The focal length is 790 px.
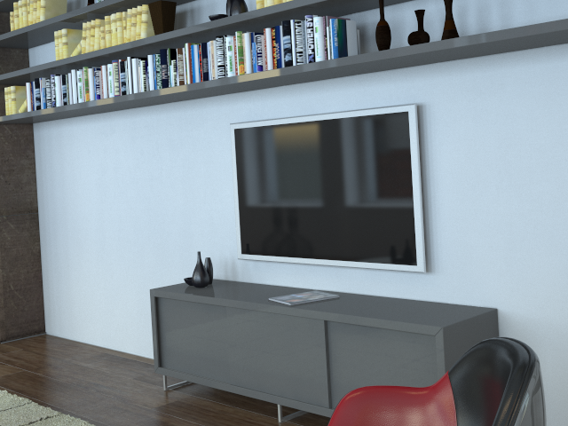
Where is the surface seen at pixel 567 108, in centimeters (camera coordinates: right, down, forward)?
(118, -44, 332)

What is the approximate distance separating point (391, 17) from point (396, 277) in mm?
1293

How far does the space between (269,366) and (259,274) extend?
0.75 metres

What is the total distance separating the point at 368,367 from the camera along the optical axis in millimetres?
3643

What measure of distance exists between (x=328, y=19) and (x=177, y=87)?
1.09 metres

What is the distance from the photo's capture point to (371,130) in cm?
394

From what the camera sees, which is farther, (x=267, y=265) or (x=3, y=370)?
(x=3, y=370)

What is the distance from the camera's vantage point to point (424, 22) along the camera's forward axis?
147 inches

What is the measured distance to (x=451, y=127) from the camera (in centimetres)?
370

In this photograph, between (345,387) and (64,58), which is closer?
(345,387)

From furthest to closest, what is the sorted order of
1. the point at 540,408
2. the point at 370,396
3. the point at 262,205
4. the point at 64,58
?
the point at 64,58, the point at 262,205, the point at 370,396, the point at 540,408

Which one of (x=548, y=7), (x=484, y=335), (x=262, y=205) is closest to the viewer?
(x=548, y=7)

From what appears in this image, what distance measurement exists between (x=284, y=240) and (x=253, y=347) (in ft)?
2.10

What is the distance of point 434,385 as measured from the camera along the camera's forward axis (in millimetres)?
2349

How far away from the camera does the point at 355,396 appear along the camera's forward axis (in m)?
2.41

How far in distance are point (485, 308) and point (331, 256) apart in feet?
2.89

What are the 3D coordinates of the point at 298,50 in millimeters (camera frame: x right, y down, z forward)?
(72, -799, 3831)

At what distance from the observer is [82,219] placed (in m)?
5.95

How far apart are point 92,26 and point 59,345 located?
249 cm

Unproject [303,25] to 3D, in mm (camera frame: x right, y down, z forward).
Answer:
(94, -919, 3818)

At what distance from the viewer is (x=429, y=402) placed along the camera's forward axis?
7.65 feet

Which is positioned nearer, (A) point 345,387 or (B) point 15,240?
(A) point 345,387

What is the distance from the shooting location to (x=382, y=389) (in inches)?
94.9
